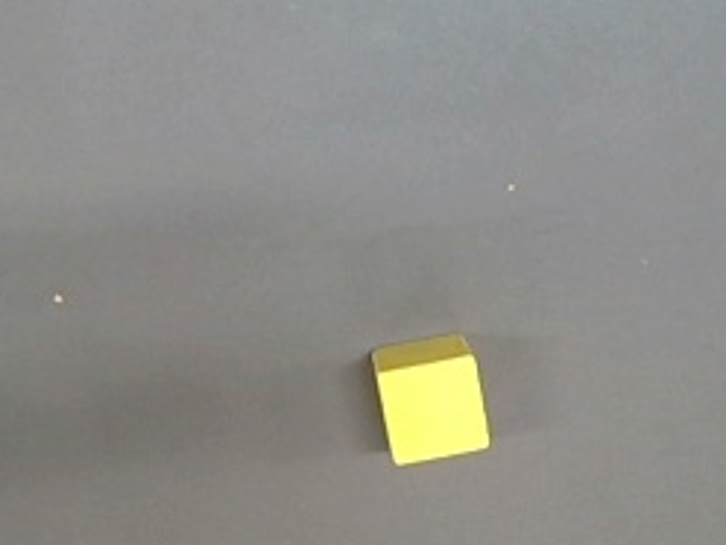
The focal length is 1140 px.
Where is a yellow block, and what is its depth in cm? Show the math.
Location: (425, 382)
Opposite edges: (384, 408), (479, 389)
Apparent span = √((479 - 384)² + (408 - 389)²) = 97 px
True span ≈ 4.8 cm
Depth = focal length · true span / apparent span = 1140 · 4.8 / 97 = 56.4 cm
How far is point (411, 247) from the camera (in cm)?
60.4
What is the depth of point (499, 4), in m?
0.581
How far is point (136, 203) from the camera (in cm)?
60.0
